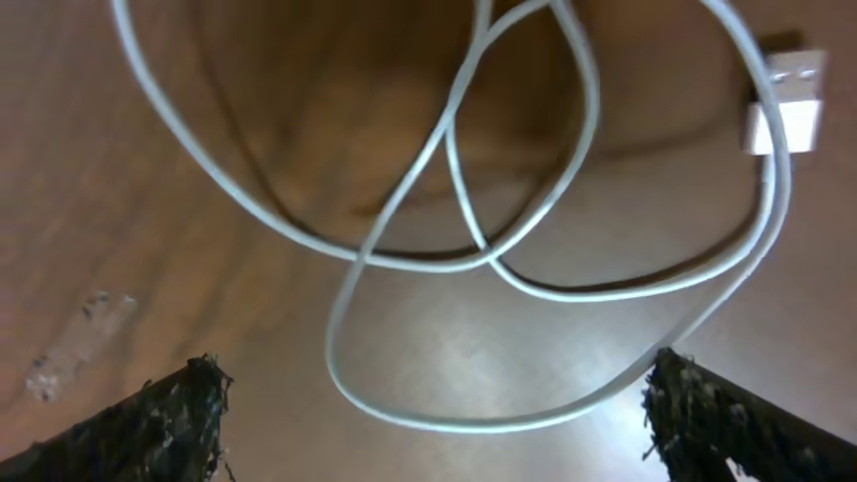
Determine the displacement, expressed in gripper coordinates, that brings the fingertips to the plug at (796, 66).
right by 9.9 cm, up by 6.5 cm, forward by 5.3 cm
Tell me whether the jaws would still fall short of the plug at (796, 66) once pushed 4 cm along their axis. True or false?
true
